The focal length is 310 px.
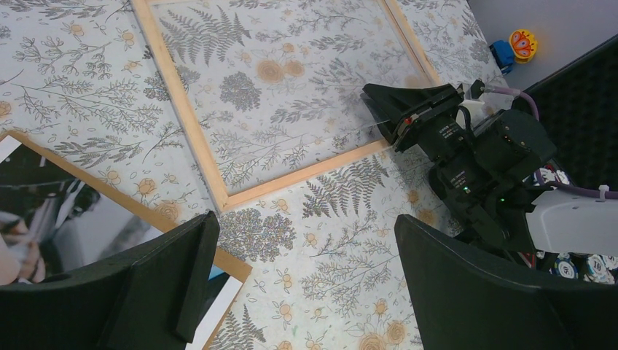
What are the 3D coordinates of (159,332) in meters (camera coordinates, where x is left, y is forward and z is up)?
(0.045, 0.092, -0.046)

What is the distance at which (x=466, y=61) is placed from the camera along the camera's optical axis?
628 mm

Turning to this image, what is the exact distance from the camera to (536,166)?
1.070 feet

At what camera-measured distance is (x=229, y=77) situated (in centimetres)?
44.4

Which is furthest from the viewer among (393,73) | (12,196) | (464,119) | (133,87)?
(393,73)

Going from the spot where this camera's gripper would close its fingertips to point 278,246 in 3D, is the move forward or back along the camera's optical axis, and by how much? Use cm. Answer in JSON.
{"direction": "forward", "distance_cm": 24.9}

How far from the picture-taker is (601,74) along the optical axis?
0.457 metres

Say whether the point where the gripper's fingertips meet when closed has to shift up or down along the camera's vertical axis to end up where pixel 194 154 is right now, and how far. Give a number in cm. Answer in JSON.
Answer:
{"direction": "up", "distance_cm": 4.9}

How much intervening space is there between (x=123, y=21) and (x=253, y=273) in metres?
0.376

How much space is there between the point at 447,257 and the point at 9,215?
410mm

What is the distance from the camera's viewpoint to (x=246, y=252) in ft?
1.257

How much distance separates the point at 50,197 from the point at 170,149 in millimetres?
130

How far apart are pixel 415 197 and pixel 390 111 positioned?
14.6cm

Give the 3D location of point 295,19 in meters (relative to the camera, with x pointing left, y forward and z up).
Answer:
(0.025, 0.514, 0.262)

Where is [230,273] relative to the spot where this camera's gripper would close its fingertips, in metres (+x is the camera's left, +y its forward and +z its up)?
(0.091, 0.215, -0.092)

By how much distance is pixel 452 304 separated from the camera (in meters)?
0.090

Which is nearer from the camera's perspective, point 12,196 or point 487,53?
point 12,196

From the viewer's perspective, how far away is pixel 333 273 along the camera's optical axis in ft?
1.350

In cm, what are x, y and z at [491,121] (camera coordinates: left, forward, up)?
(-22.8, 39.2, 7.2)

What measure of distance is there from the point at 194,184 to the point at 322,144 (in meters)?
0.188

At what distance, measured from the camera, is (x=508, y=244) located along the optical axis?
373mm

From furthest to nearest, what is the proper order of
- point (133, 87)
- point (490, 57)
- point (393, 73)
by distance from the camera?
point (490, 57) > point (393, 73) > point (133, 87)

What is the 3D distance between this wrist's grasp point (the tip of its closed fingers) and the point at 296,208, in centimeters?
27.3

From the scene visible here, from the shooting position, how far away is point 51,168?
1.102 feet

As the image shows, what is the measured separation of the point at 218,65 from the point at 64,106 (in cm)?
19.2

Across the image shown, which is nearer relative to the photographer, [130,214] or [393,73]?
[130,214]

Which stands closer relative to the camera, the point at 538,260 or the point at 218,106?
the point at 218,106
